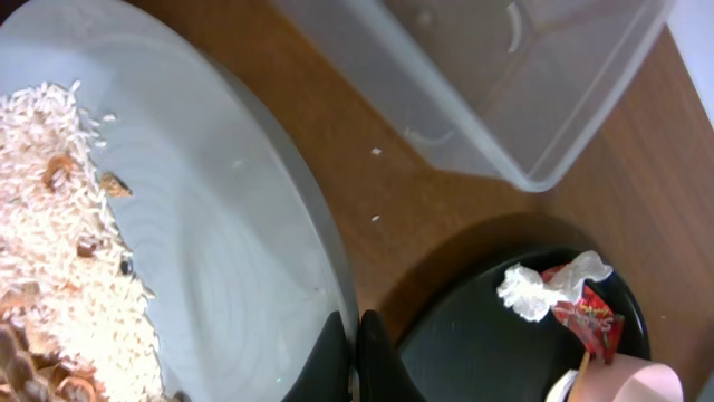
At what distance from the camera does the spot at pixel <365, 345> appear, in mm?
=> It's 73 millimetres away.
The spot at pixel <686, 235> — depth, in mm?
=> It's roughly 438 millimetres from the lens.
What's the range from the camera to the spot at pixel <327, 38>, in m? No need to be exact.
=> Looks like 0.25 metres.
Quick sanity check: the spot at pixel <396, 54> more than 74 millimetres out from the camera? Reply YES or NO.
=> YES.
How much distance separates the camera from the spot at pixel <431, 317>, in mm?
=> I'd say 293 millimetres.
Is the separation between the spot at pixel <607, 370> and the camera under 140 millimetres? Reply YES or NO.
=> NO.
